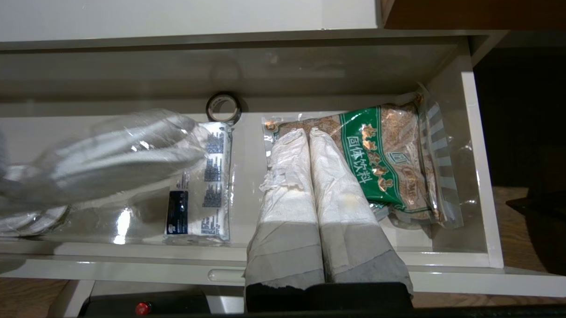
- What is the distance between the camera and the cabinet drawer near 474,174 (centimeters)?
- ~36.3 centimeters
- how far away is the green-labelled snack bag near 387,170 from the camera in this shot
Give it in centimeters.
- ~43.7 centimeters
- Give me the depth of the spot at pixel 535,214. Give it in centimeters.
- ~86.6 centimeters
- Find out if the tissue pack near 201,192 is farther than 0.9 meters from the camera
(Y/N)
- N
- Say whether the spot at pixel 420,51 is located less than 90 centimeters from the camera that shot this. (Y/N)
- Y
